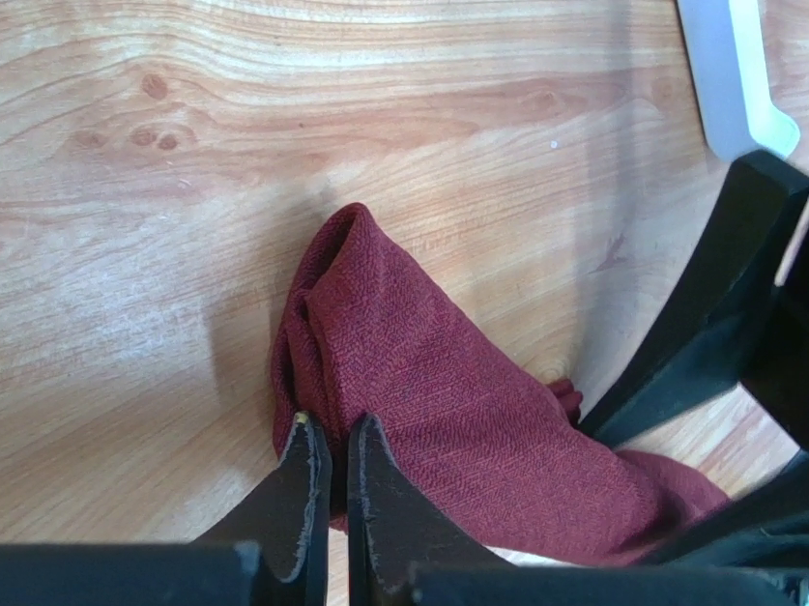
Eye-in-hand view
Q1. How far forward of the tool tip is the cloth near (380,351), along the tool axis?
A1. 2.2 cm.

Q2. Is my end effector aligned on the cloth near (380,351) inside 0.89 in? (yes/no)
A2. Yes.

